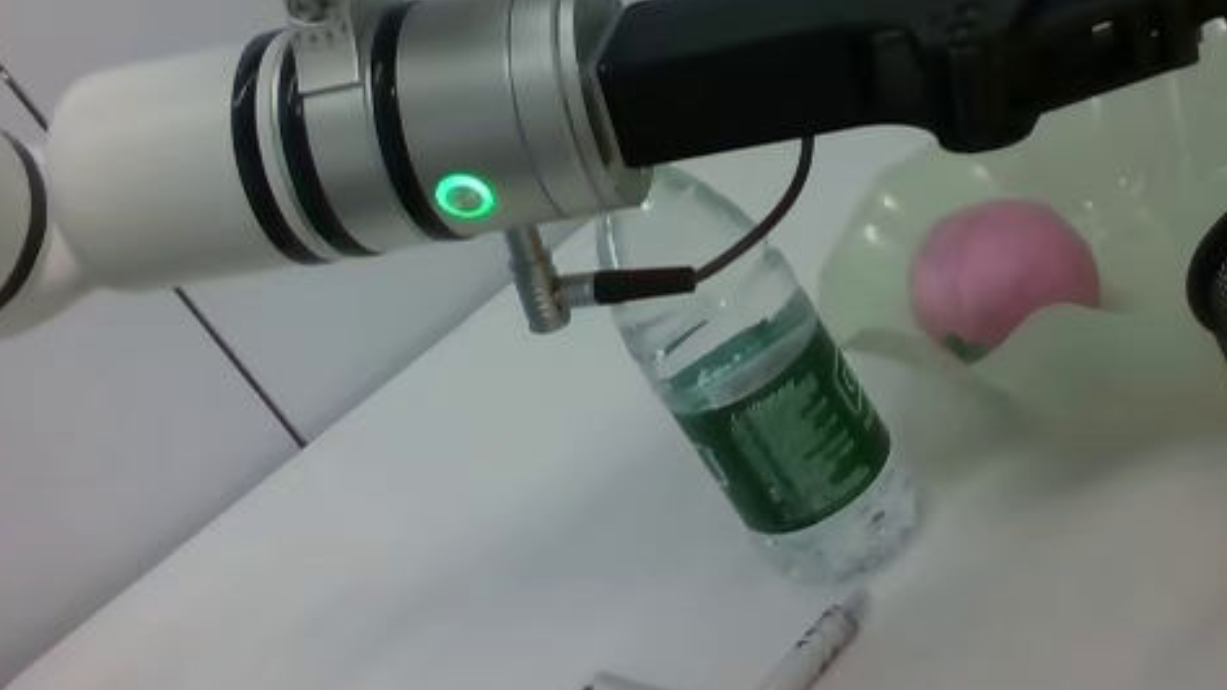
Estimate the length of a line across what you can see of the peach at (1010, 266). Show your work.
Actual size ≈ 6.6 cm
Endpoints: (912, 309), (1081, 236)
Size in pixels = √((1081 − 912)² + (309 − 236)²) = 184 px
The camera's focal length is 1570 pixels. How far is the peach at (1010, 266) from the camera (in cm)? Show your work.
Distance from the camera = focal length × actual size ÷ size in pixels = 1570 × 6.6 ÷ 184 = 56.3 cm
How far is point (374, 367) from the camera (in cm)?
96.4
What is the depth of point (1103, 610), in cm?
45.8
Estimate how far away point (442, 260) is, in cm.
97.9
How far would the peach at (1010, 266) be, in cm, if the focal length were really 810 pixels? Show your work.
Distance from the camera = focal length × actual size ÷ size in pixels = 810 × 6.6 ÷ 184 = 29.1 cm
